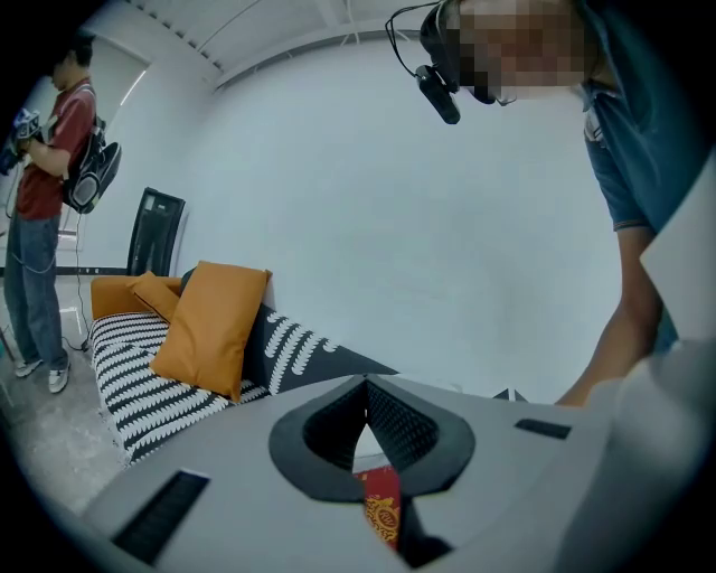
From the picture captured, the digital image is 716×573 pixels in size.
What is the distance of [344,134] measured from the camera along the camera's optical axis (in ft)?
2.001

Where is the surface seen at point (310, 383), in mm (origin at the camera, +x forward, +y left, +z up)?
(539, 173, -342)

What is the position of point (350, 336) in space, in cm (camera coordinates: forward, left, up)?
(59.9, 3.2, -18.0)

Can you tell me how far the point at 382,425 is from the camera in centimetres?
8.5

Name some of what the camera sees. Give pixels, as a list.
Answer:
- book [382, 505]

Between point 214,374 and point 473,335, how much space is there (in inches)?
32.94

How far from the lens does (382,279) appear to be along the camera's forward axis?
0.568 meters

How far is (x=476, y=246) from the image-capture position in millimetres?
454

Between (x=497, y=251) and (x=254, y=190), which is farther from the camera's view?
(x=254, y=190)

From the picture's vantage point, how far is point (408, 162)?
20.71 inches

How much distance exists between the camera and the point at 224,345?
449mm

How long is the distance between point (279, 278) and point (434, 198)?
2.230 ft

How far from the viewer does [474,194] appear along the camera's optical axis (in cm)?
44.5

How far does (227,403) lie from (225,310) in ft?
1.055

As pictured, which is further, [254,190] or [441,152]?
[254,190]

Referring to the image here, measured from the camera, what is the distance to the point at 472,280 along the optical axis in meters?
0.466

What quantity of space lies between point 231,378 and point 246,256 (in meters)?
0.577
